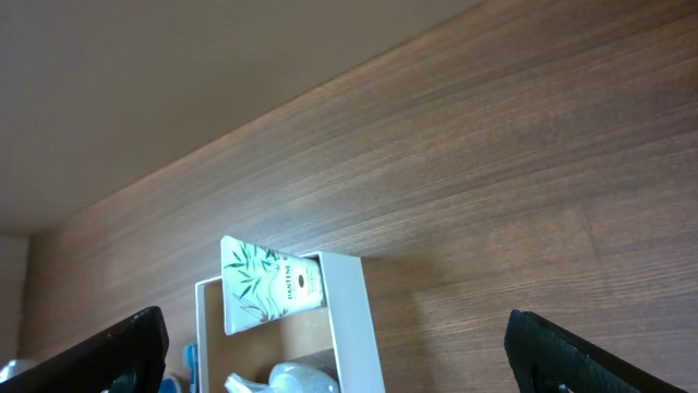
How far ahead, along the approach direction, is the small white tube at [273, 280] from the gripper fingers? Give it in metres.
0.180 metres or so.
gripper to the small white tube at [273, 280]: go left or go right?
Looks like left.
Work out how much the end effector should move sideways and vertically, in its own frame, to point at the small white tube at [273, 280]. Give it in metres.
It's 0.065 metres to the left and 0.125 metres down.
